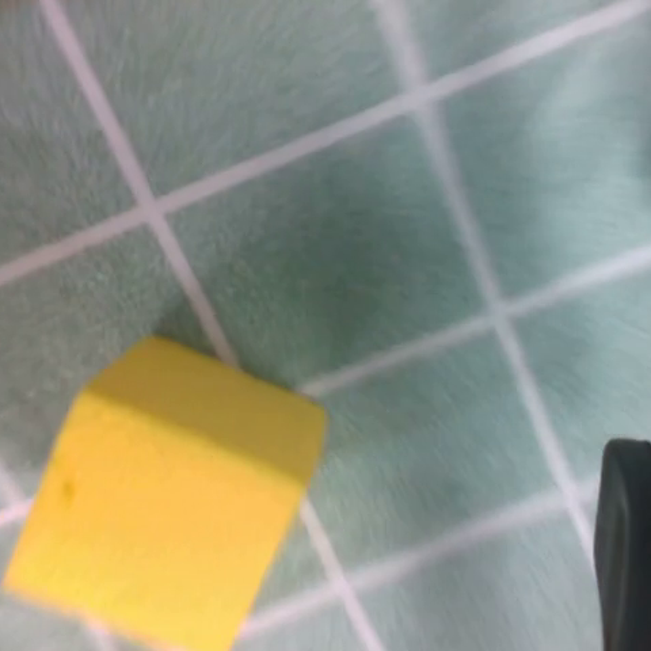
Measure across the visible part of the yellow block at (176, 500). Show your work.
Actual span ~ 3.4 cm
Endpoints: (52, 452), (282, 541)
Span in the image = sqrt((282 - 52)**2 + (541 - 452)**2) = 247 px
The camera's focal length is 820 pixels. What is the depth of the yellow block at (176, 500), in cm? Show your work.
Distance from the camera = focal length * actual span / span in the image = 820 * 3.4 / 247 = 11.3 cm
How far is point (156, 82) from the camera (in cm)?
13.6
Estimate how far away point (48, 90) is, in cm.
13.7
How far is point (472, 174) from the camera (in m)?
0.141
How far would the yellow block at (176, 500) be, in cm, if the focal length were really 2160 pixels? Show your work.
Distance from the camera = focal length * actual span / span in the image = 2160 * 3.4 / 247 = 29.7 cm
